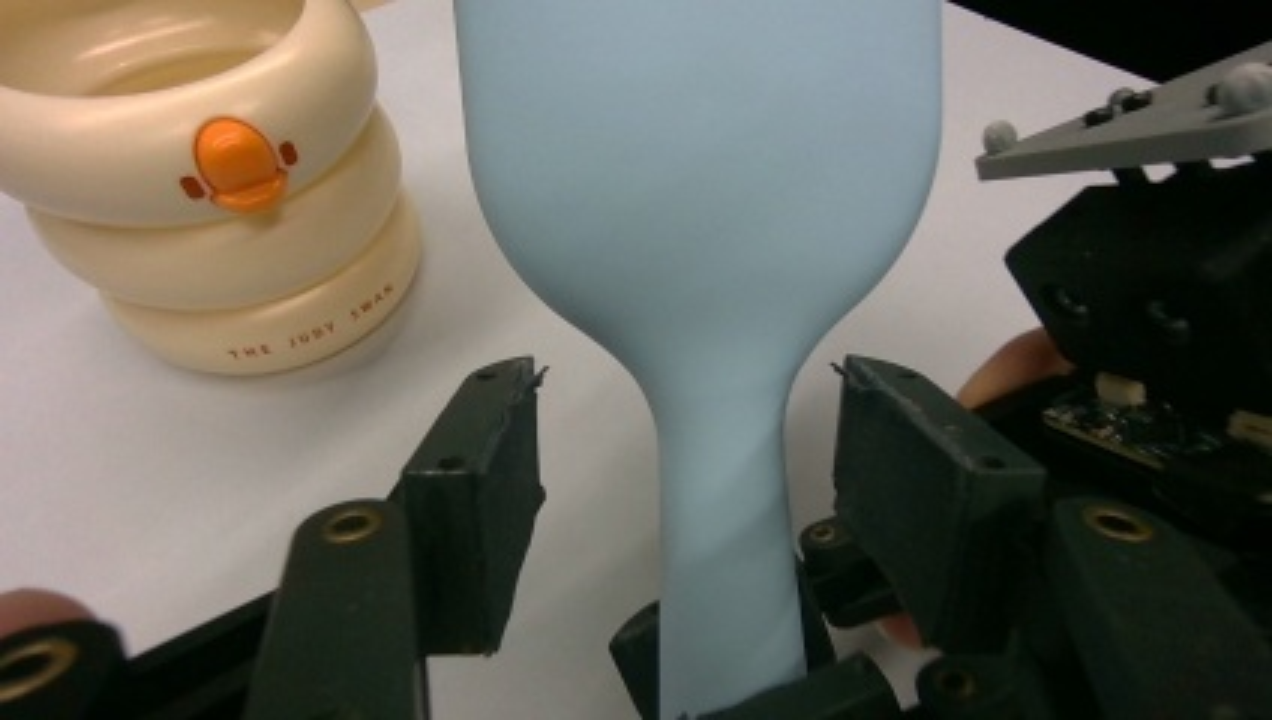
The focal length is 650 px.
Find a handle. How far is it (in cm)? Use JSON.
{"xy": [721, 451], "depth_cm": 9.1}
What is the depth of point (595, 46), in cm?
7.7
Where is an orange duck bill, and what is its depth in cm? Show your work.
Pixel: (241, 166)
Endpoints: (206, 182), (269, 147)
Span in the image = √((269 − 206)² + (182 − 147)²) = 72 px
True span ≈ 1.6 cm
Depth = focal length × true span / span in the image = 650 × 1.6 / 72 = 14.4 cm
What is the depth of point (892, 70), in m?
0.081
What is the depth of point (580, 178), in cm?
8.2
